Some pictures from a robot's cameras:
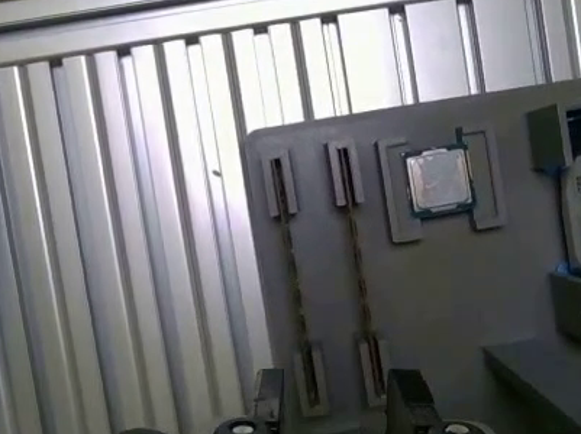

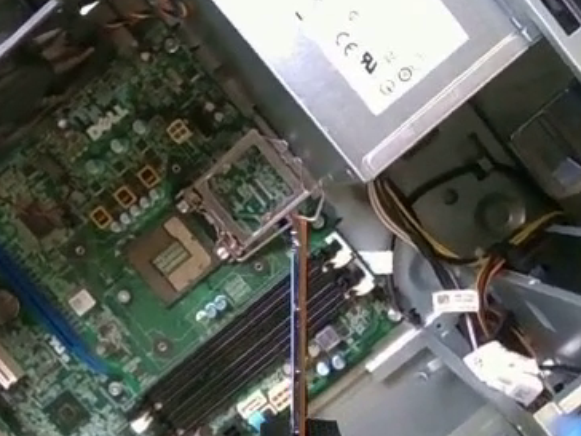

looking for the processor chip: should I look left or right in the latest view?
Left
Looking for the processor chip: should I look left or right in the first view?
Right
